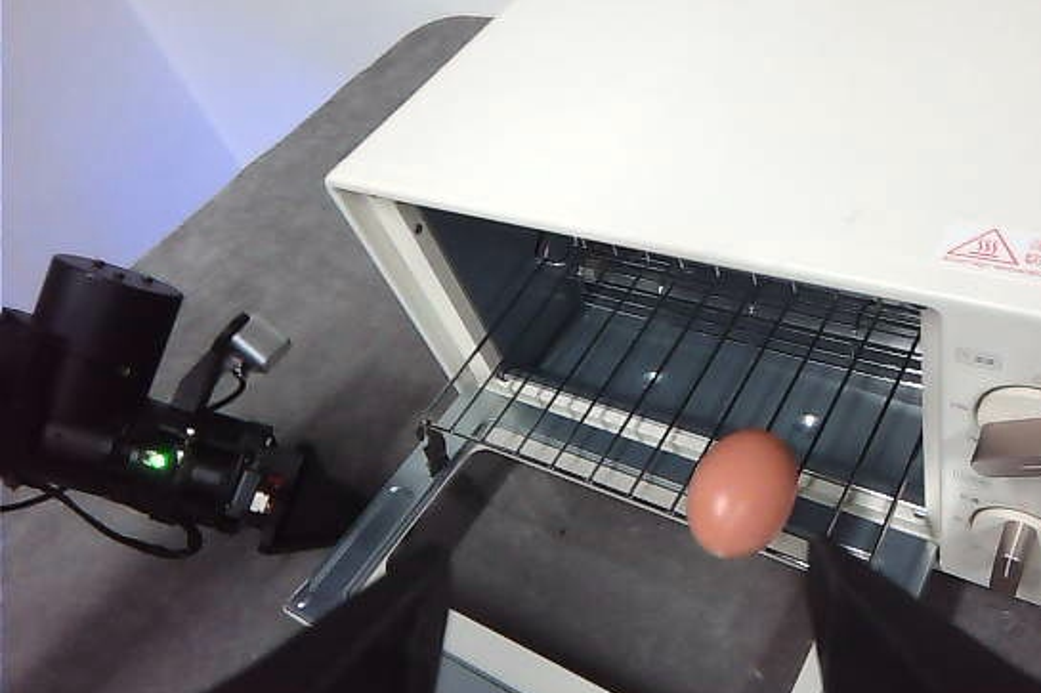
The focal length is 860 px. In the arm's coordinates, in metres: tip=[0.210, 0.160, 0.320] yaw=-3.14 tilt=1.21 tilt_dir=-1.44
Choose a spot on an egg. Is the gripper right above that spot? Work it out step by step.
Egg: pixel (740, 495)
Where the gripper would land: below the picture
Error right in the picture ≈ -0.009 m
Error up in the picture ≈ 0.157 m
Picture right, in the arm's axes = (cos(yaw), sin(yaw)) = (cos(-3.14), sin(-3.14)) = (-1.000, -0.002)
Picture up, in the arm's axes = (-sin(yaw), cos(yaw)) = (0.002, -1.000)
Move = error right × picture right + error up × picture up = -0.009 × (-1.000, -0.002) + 0.157 × (0.002, -1.000) = (0.009, -0.157) m
Target = tip + move = (0.210, 0.160) + (0.009, -0.157) = (0.219, 0.003) m
Length of the move = √(0.009² + (-0.157)²) = 0.157 m
Lined up (within 0.02 m)? 0.157 ≥ 0.02, so no
